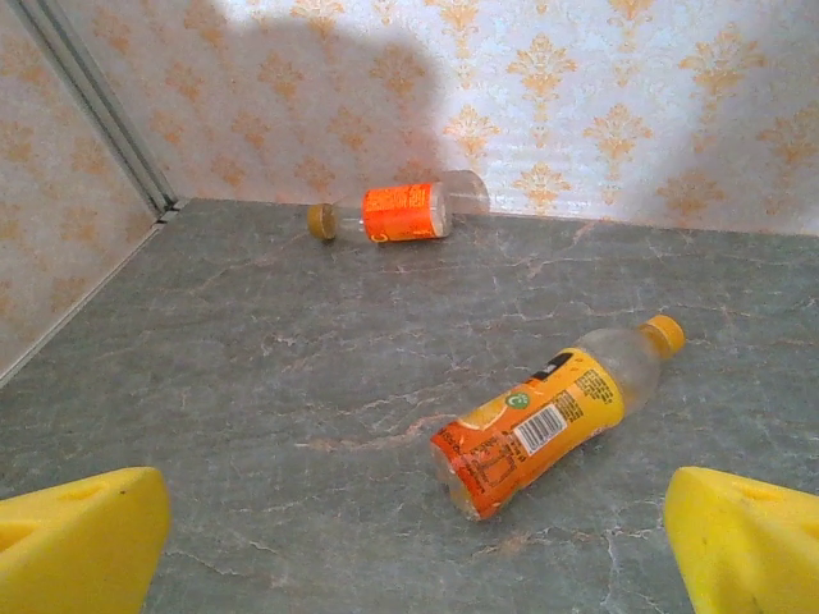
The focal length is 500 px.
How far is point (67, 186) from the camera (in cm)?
64.7
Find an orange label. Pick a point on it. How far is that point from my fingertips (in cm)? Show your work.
Where the fingertips would meet: pixel (416, 490), depth: about 9.3 cm
Orange label: pixel (399, 211), depth: about 51.8 cm
Ahead = object depth - fingertip depth = 51.8 - 9.3 = 42.5 cm
Right of the fingertips: about -1.6 cm
Down from the fingertips: about -12.9 cm
Straight-line distance = sqrt(ahead^2 + right^2 + down^2) = sqrt(42.5^2 + (-1.6)^2 + (-12.9)^2) = 44.4 cm
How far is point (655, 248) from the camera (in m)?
0.487
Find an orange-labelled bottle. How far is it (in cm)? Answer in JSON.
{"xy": [544, 429], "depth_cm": 32.0}
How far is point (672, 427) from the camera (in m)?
0.360
